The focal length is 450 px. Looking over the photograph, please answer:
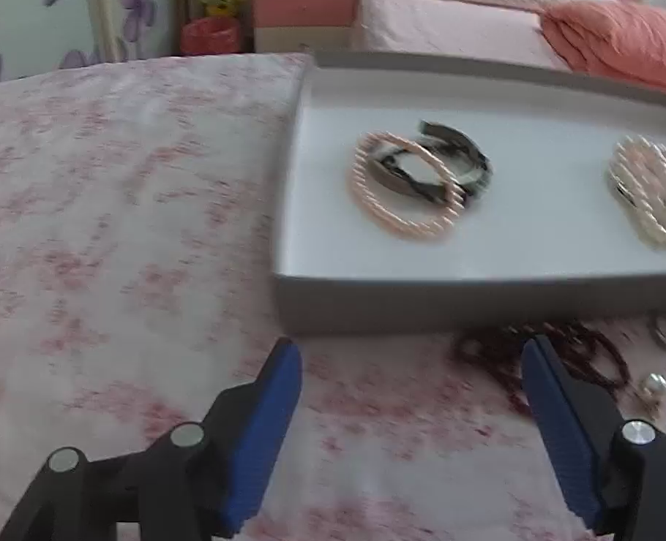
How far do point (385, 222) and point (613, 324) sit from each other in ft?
0.40

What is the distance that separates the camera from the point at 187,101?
31.0 centimetres

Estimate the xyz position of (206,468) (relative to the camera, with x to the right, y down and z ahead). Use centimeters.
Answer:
(-2.5, 3.7, 7.6)

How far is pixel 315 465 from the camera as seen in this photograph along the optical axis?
14.4 cm

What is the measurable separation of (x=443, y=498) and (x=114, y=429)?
0.12 m

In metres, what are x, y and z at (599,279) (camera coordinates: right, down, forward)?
(0.101, 0.005, 0.151)

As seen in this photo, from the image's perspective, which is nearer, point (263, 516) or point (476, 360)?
point (263, 516)

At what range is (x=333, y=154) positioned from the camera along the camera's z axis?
10.13 inches

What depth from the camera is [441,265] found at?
201mm

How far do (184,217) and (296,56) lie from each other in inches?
8.53

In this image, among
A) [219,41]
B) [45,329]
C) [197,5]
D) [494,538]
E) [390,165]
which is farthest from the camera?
[197,5]

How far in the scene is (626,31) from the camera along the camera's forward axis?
0.90m

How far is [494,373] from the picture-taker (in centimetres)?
16.3

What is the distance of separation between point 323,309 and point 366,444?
5.1 centimetres

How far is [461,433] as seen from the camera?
5.89 inches

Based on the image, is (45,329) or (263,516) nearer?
(263,516)

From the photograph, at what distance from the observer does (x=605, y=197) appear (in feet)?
0.78
